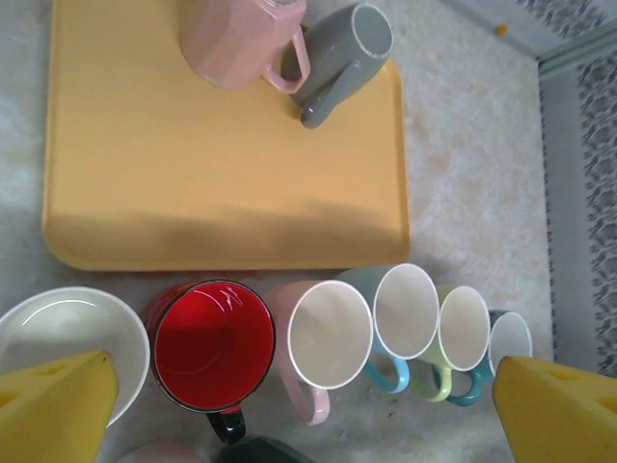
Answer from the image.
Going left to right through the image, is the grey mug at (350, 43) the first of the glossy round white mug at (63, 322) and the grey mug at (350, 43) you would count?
no

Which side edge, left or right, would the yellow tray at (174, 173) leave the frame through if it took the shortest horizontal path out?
left

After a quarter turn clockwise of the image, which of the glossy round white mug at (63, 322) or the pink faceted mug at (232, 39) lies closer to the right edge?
the pink faceted mug

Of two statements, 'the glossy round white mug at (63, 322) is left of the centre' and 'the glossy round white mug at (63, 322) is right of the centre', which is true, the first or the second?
the first

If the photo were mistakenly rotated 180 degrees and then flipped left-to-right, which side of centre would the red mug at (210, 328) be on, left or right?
left

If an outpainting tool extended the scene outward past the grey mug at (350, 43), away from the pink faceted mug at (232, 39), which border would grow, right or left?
right

